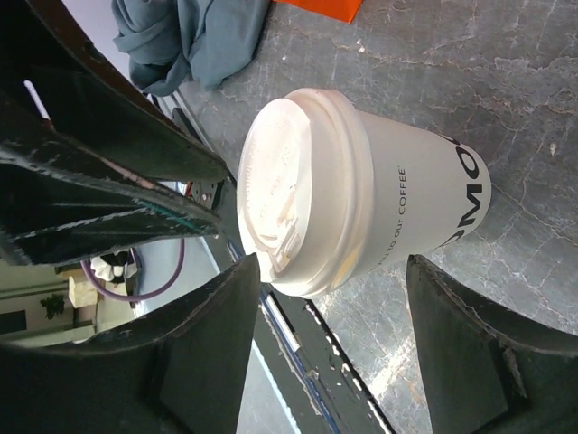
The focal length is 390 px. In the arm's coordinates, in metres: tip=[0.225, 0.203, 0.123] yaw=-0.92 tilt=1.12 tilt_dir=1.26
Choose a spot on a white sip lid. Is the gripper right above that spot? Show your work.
White sip lid: pixel (302, 196)
Going straight down, the gripper lands at: (332, 262)
Error right in the picture ~ -0.003 m
Error up in the picture ~ 0.025 m
Picture right, in the arm's axes = (cos(yaw), sin(yaw)) = (cos(-0.92), sin(-0.92)) = (0.606, -0.796)
Picture up, in the arm's axes = (-sin(yaw), cos(yaw)) = (0.796, 0.606)
Move = error right * picture right + error up * picture up = -0.003 * (0.606, -0.796) + 0.025 * (0.796, 0.606) = (0.018, 0.018) m
Goal = tip + move = (0.225, 0.203) + (0.018, 0.018) = (0.243, 0.221) m
Length of the move = sqrt(0.018**2 + 0.018**2) = 0.025 m
Lined up (within 0.02 m)? 0.025 >= 0.02, so no
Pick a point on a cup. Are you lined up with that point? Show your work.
Cup: pixel (363, 189)
Going straight down, the gripper lands at: (332, 262)
Error right in the picture ~ 0.011 m
Error up in the picture ~ 0.027 m
Picture right, in the arm's axes = (cos(yaw), sin(yaw)) = (cos(-0.92), sin(-0.92)) = (0.606, -0.796)
Picture up, in the arm's axes = (-sin(yaw), cos(yaw)) = (0.796, 0.606)
Move = error right * picture right + error up * picture up = 0.011 * (0.606, -0.796) + 0.027 * (0.796, 0.606) = (0.028, 0.008) m
Goal = tip + move = (0.225, 0.203) + (0.028, 0.008) = (0.253, 0.211) m
Length of the move = sqrt(0.028**2 + 0.008**2) = 0.029 m
Lined up (within 0.02 m)? 0.029 >= 0.02, so no
